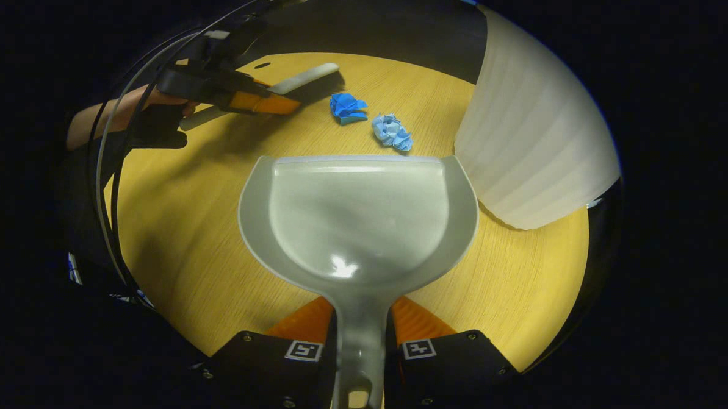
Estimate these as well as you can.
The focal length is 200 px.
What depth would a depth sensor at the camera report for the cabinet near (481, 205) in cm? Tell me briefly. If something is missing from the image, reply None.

None

